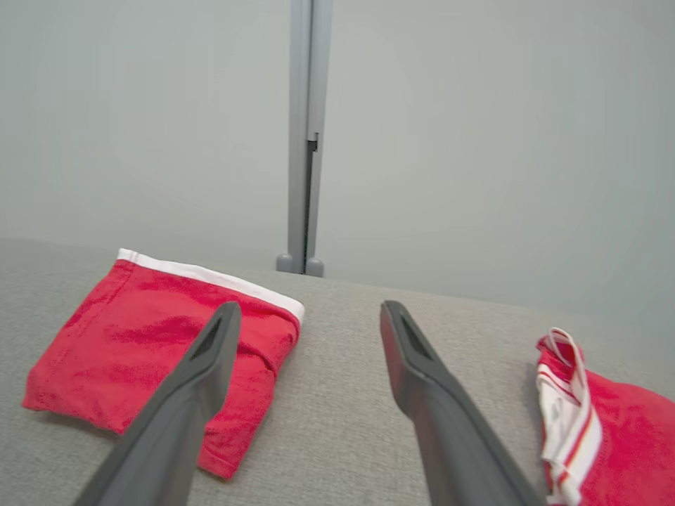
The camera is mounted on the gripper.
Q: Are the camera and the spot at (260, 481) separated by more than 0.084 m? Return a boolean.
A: true
